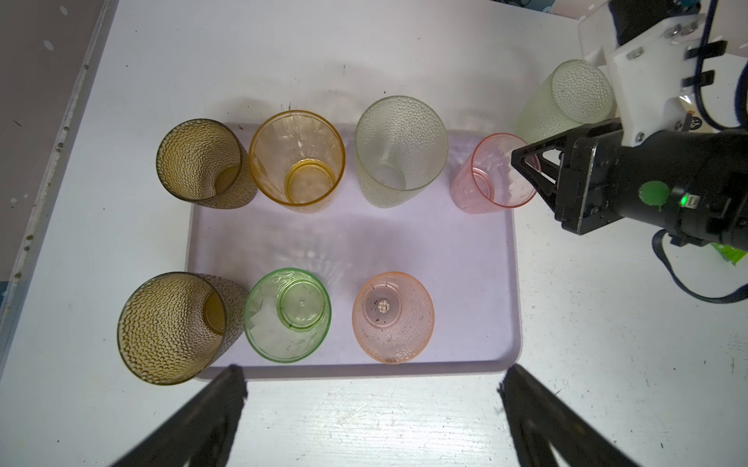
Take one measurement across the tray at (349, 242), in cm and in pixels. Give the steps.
Actual size ≈ 39.1 cm
Opposite edges: (187, 257), (515, 246)
Size in the image = √((515 − 187)² + (257 − 246)²) = 328 px
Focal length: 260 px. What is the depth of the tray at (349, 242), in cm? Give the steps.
Depth = focal length × actual size ÷ size in the image = 260 × 39.1 ÷ 328 = 31.0 cm
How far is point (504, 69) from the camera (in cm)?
37.4
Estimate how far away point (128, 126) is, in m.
0.31
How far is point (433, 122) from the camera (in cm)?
23.6
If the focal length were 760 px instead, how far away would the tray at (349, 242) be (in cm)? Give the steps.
Depth = focal length × actual size ÷ size in the image = 760 × 39.1 ÷ 328 = 90.6 cm
